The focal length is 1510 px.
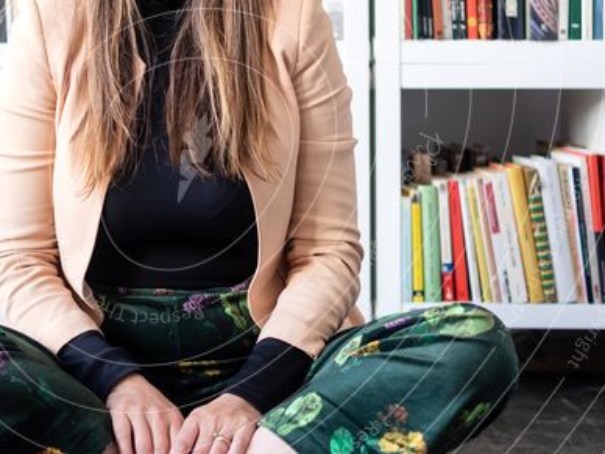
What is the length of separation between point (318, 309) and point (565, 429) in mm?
645

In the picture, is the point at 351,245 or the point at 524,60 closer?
the point at 351,245

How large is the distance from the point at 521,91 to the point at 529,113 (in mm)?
40

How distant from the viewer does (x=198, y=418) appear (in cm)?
135

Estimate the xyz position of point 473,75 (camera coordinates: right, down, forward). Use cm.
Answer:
(24, -22, 217)

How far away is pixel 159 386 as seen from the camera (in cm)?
146

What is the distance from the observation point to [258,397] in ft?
4.52

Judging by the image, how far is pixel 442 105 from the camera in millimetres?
2534

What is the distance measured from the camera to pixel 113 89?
1434 millimetres

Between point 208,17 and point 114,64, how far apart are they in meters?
0.10

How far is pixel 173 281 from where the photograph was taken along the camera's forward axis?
4.80 ft

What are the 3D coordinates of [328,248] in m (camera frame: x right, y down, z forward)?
(0.02, 0.02, 1.47)

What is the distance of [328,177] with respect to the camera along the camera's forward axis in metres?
1.46

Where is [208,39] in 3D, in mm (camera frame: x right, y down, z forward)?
(-91, -180, 1446)

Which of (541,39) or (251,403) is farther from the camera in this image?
(541,39)

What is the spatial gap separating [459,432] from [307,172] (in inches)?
11.5

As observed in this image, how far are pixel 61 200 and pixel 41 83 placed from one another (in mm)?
117

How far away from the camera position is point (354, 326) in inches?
58.4

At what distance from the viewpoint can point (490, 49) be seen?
2.18 metres

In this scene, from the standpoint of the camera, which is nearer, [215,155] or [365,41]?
[215,155]

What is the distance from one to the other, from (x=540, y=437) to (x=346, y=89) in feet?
2.03
